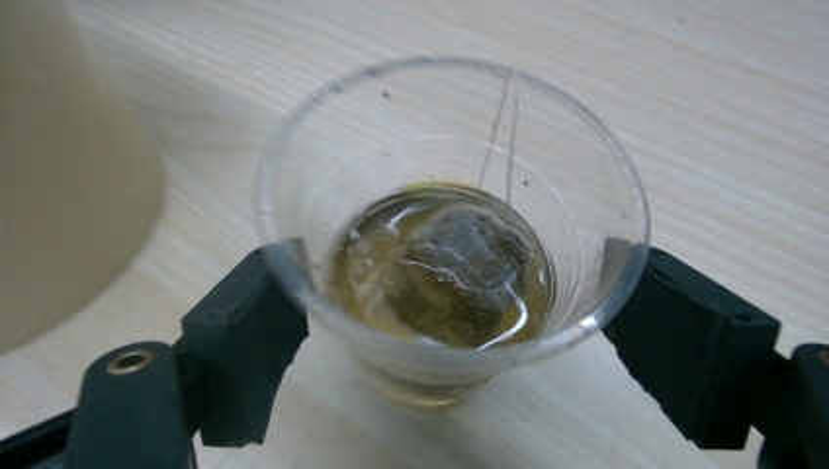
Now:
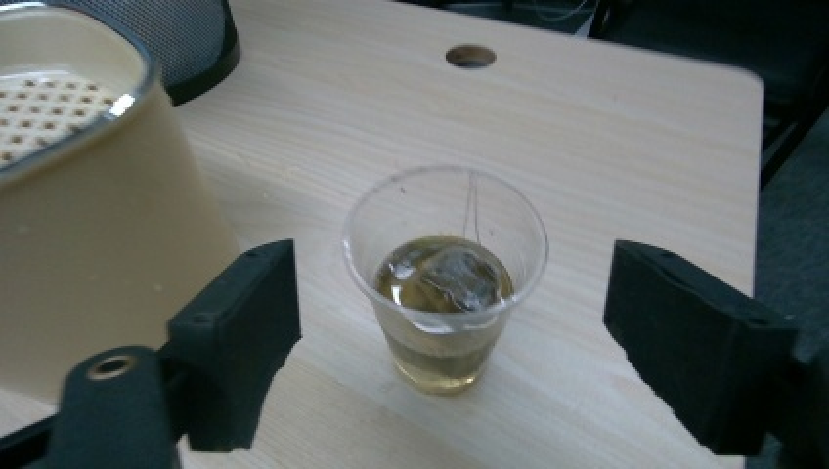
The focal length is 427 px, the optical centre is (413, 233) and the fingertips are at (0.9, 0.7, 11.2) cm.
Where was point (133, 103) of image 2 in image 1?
out of view
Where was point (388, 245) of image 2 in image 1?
[357, 189]
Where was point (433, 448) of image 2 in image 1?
out of view
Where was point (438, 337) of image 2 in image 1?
[424, 370]
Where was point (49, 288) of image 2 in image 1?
out of view
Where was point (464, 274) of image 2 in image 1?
[476, 250]
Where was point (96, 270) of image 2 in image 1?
out of view
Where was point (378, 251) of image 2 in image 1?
[340, 197]
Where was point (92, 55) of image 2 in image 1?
out of view
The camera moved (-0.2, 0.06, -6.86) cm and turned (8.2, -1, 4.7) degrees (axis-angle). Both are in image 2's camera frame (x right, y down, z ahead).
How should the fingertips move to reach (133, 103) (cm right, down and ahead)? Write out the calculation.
Match in image 1: out of view, so can't triangulate
Depth by eye ≈ 14.8 cm
Right of the camera = (x − centre x) × depth ÷ focal length = (133 − 413) × 14.8 ÷ 427 = -9.7 cm
Down from the camera = (y − centre y) × depth ÷ focal length = (103 − 233) × 14.8 ÷ 427 = -4.5 cm
From the fingertips = (right, down, depth) − fingertips = (-9.7, -4.5, 14.8) − (0.9, 0.7, 11.2) = (-10.6, -5.2, 3.6) cm
Would closing now pinch that exact spot? no
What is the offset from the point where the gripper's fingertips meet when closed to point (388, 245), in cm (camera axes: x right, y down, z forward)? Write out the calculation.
Match in image 1: (357, 189)
Lens distortion: small
Without the rotation = (357, 189) rotated by (-8.2, 1, -4.7) degrees = (364, 255)
Shift in x = 364 − 388 = -24 px
Pixels from centre = 364 − 413 = -49 px
Depth = (focal length × move right − pixels from centre × move ahead) ÷ shift = (427 × (-0.2) − (-49) × (-6.86)) ÷ (-24) = (-85.4 − 336.14) ÷ (-24) = -421.54 ÷ (-24) = 17.6 cm
Right of the camera = (x − centre x) × depth ÷ focal length = (388 − 413) × 17.6 ÷ 427 = -1.0 cm
Down from the camera = (y − centre y) × depth ÷ focal length = (245 − 233) × 17.6 ÷ 427 = 0.5 cm
From the fingertips = (right, down, depth) − fingertips = (-1.0, 0.5, 17.6) − (0.9, 0.7, 11.2) = (-1.9, -0.2, 6.4) cm
Would closing now pinch that exact spot? no
